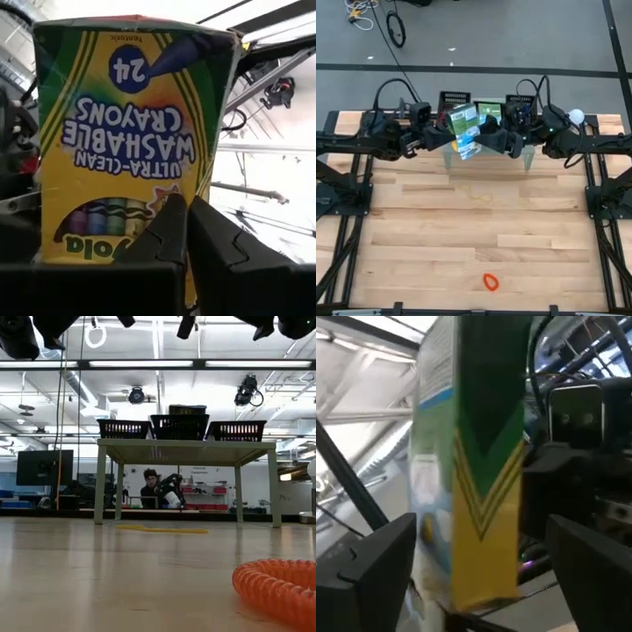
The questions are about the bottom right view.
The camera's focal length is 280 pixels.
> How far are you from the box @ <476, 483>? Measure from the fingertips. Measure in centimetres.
Around 2.3 cm to the box @ <476, 483>.
